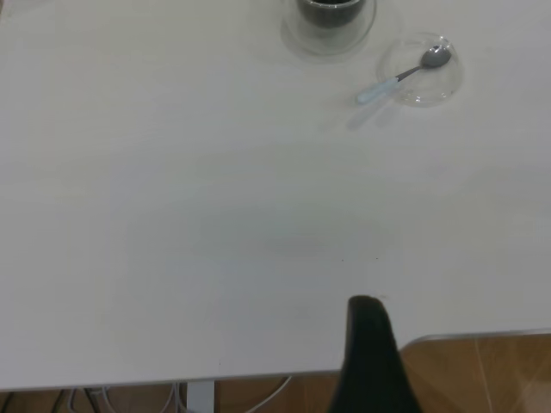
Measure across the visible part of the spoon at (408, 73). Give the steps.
Physical span ≈ 11.8 cm
Edge pixels: (361, 104), (448, 49)
Span in pixels = √((448 − 361)² + (104 − 49)²) = 103 px
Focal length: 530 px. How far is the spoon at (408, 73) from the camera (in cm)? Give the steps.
Distance from the camera = focal length × physical span ÷ span in pixels = 530 × 11.8 ÷ 103 = 60.7 cm
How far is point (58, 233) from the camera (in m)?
0.502
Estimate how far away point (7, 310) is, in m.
0.470
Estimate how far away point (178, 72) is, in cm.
58.4
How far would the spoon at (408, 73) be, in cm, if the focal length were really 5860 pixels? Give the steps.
Distance from the camera = focal length × physical span ÷ span in pixels = 5860 × 11.8 ÷ 103 = 671.3 cm
